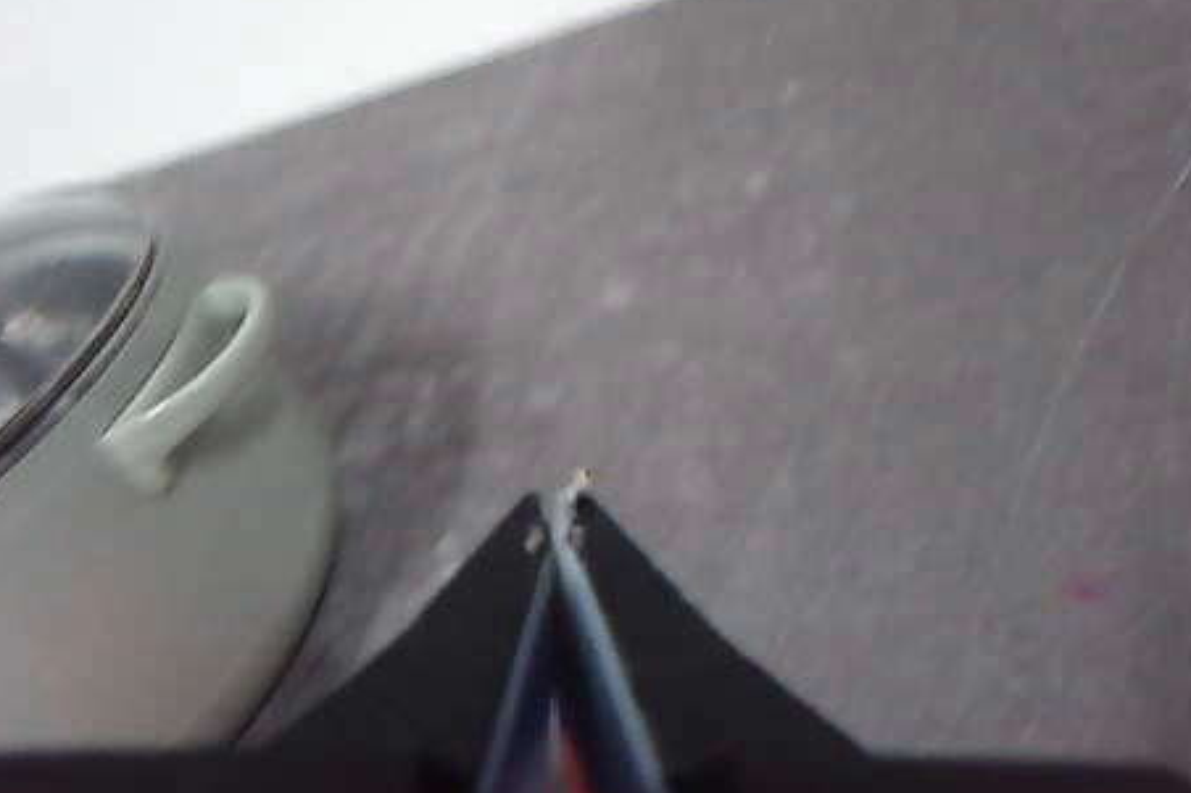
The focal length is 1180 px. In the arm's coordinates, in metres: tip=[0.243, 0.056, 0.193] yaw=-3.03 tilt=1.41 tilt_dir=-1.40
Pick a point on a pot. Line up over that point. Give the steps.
Pot: pixel (35, 562)
Where the gripper would land: below the image
Gap right in the image ≈ -0.175 m
Gap up in the image ≈ 0.132 m
Image right, in the arm's axes = (cos(yaw), sin(yaw)) = (cos(-3.03), sin(-3.03)) = (-0.994, -0.111)
Image up, in the arm's axes = (-sin(yaw), cos(yaw)) = (0.111, -0.994)
Move = gap right * image right + gap up * image up = -0.175 * (-0.994, -0.111) + 0.132 * (0.111, -0.994) = (0.189, -0.112) m
Target = tip + move = (0.243, 0.056) + (0.189, -0.112) = (0.432, -0.056) m
Length of the move = sqrt(0.189^2 + (-0.112)^2) = 0.220 m
Already lined up (within 0.02 m)? 0.220 >= 0.02, so no
